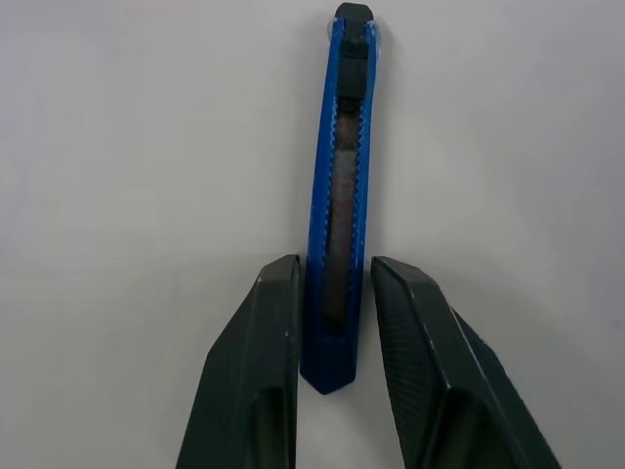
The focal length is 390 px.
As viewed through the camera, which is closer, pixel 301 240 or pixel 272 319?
pixel 272 319

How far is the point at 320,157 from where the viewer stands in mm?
99

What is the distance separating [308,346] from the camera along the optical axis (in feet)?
0.300

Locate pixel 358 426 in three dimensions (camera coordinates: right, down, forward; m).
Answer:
(0.012, 0.047, 0.094)

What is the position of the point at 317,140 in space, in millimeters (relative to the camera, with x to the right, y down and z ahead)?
(2, -25, 101)

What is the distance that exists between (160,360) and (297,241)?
4.7cm

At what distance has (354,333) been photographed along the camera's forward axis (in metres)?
0.093

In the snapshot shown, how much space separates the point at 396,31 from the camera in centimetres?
11.6

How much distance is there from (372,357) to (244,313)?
0.041 metres

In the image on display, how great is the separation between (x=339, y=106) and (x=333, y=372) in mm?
67

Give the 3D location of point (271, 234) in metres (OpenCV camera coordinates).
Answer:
(-0.011, -0.001, 0.104)

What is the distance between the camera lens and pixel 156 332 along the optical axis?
0.099m

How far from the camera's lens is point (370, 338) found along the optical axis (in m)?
0.099

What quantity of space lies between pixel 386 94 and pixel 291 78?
0.028 meters

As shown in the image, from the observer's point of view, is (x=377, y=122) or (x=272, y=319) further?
(x=377, y=122)

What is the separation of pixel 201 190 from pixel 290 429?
6.6 centimetres

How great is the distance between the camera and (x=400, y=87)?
0.369 ft

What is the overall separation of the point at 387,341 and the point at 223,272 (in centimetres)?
4.6

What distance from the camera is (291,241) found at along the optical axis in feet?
0.340

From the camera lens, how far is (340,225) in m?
0.096
